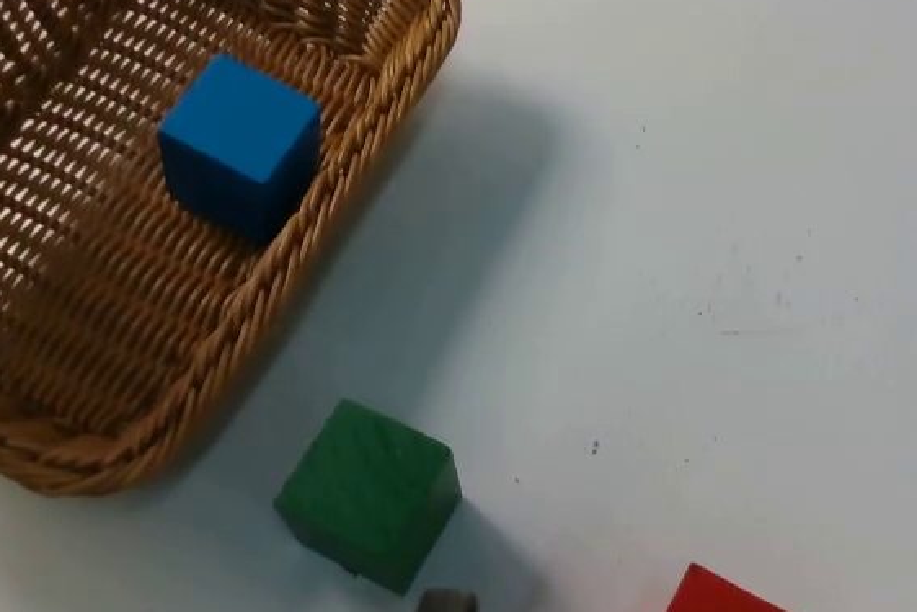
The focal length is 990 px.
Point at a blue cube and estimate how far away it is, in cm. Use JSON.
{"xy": [239, 139], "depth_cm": 42.5}
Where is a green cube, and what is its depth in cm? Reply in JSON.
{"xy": [372, 493], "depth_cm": 36.1}
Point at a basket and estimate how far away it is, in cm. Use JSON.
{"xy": [111, 310], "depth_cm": 45.1}
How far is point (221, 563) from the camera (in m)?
0.40
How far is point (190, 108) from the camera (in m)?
0.43
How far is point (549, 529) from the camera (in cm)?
40.4
